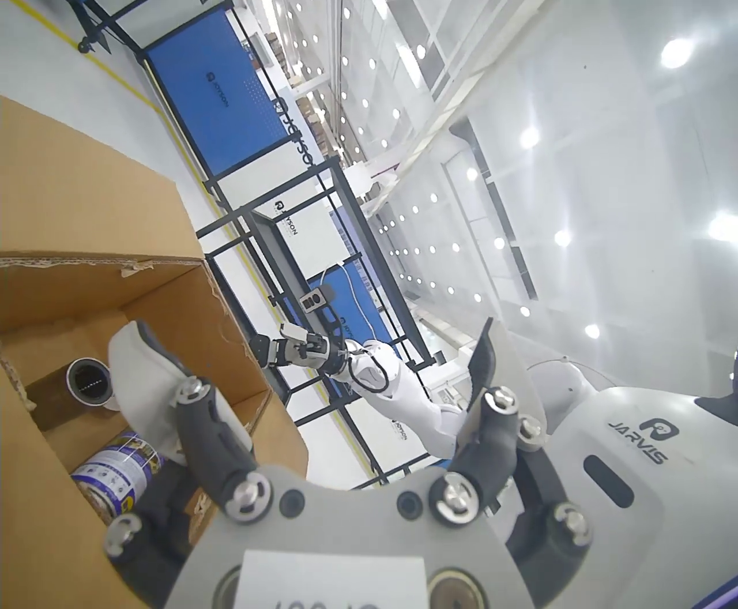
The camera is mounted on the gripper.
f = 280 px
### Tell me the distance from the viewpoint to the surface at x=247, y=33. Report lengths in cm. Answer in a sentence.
The estimated depth of the surface at x=247, y=33 from the camera is 268.6 cm.

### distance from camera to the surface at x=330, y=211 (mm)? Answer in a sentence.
In this image, the depth of the surface at x=330, y=211 is roughly 3172 mm.

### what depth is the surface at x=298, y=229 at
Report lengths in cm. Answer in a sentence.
The distance between the lens and the surface at x=298, y=229 is 309.9 cm.

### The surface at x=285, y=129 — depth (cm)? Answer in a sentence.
Measured from the camera, the surface at x=285, y=129 is 285.9 cm away.

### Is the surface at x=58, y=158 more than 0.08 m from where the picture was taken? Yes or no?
Yes

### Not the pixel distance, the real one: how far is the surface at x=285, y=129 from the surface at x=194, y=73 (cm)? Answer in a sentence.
distance from the surface at x=285, y=129 to the surface at x=194, y=73 is roughly 108.8 cm

